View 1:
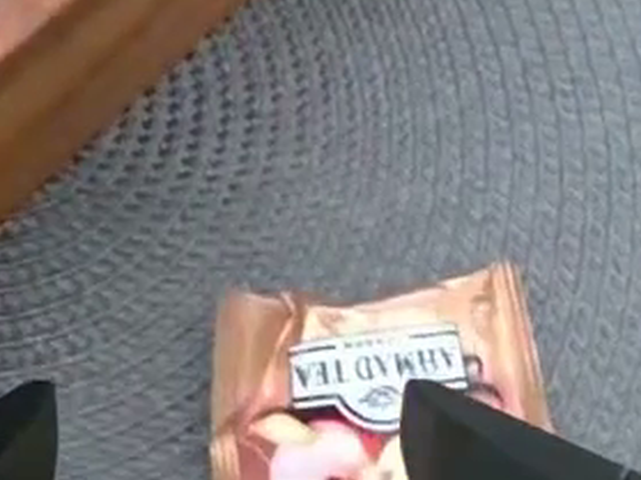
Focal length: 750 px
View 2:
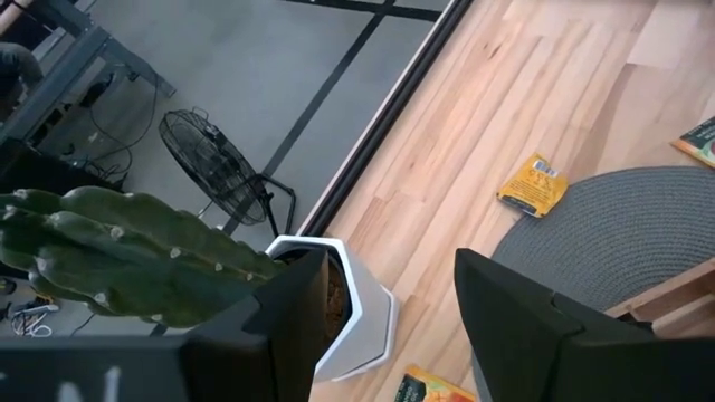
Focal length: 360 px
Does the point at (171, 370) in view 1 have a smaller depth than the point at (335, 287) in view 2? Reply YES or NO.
YES
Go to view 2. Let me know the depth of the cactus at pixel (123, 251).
about 161 mm
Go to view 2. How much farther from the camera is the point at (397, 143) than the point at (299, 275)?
about 452 mm
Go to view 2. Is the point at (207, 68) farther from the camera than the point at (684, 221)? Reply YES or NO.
YES
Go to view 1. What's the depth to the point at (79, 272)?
about 144 mm
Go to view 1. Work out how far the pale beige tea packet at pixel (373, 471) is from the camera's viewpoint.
about 137 mm
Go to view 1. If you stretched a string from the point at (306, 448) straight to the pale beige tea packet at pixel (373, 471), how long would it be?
about 13 mm
